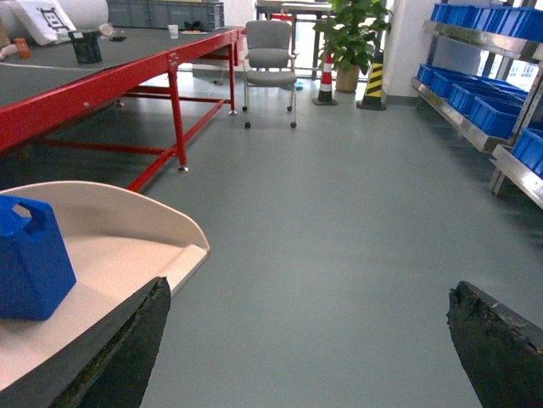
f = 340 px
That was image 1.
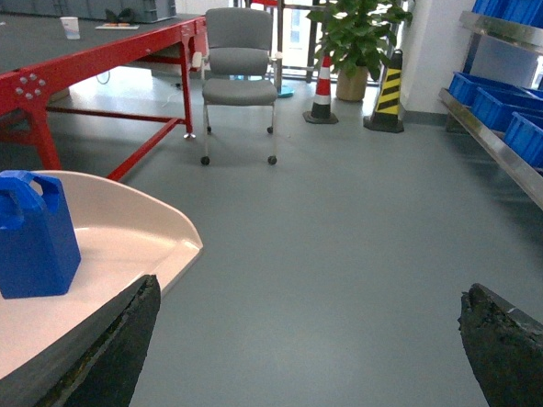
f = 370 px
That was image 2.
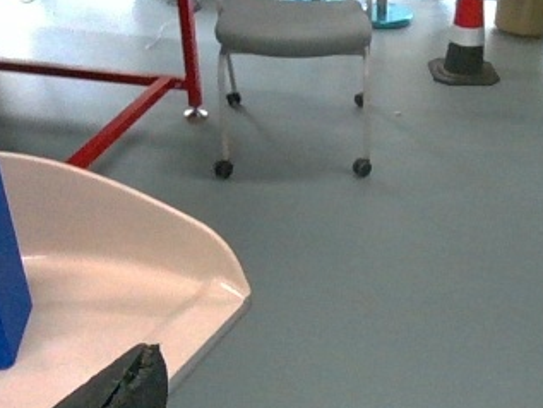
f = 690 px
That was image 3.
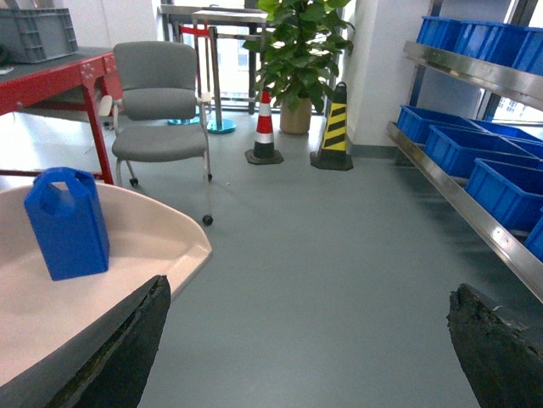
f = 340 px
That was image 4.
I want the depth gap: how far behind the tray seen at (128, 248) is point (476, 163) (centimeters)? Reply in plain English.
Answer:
Relative to the camera, point (476, 163) is deeper than the tray seen at (128, 248) by 130.7 cm.
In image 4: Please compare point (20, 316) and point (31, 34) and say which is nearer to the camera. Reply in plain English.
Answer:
Looking at point (20, 316) and point (31, 34), what sits nearer the lens is point (20, 316).
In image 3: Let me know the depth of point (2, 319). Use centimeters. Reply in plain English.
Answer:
The depth of point (2, 319) is 28.4 cm.
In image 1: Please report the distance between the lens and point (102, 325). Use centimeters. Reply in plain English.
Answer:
Point (102, 325) is at a depth of 7.5 cm.
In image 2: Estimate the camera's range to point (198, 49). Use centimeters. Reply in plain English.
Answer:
The distance from the camera to point (198, 49) is 270.0 cm.
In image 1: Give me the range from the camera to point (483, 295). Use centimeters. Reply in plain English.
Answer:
The depth of point (483, 295) is 8.8 cm.
